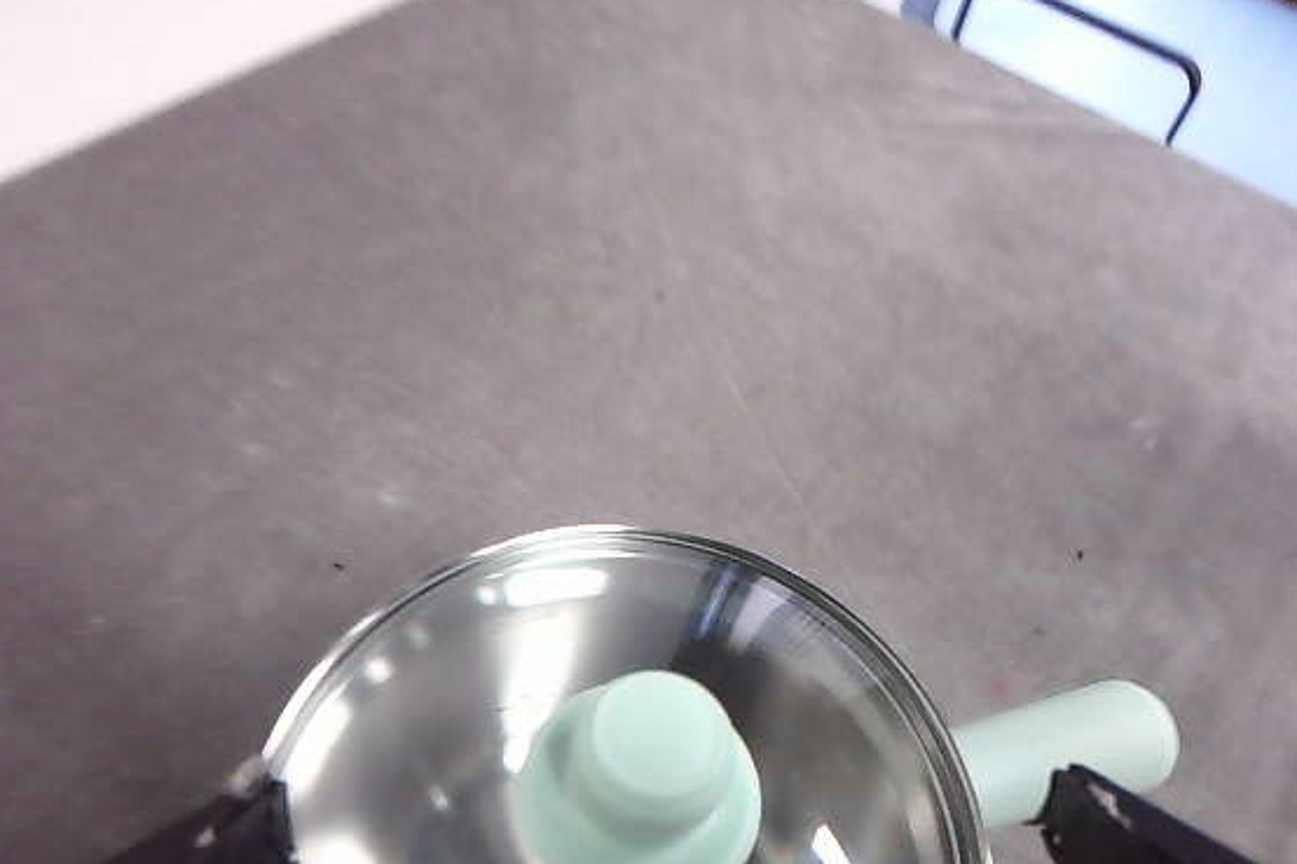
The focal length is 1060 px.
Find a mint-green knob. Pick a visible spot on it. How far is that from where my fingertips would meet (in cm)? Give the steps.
Where the fingertips would meet: pixel (679, 804), depth ≈ 12.3 cm
Mint-green knob: pixel (635, 787), depth ≈ 19.4 cm
Ahead = object depth - fingertip depth = 19.4 - 12.3 = 7.1 cm
Right of the fingertips ≈ -0.7 cm
Down from the fingertips ≈ 1.4 cm
Distance = sqrt(ahead^2 + right^2 + down^2) = sqrt(7.1^2 + (-0.7)^2 + 1.4^2) = 7.3 cm
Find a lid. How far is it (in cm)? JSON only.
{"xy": [490, 748], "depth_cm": 22.8}
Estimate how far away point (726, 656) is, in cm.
25.4
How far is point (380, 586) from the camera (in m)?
0.423
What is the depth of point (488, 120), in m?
0.618
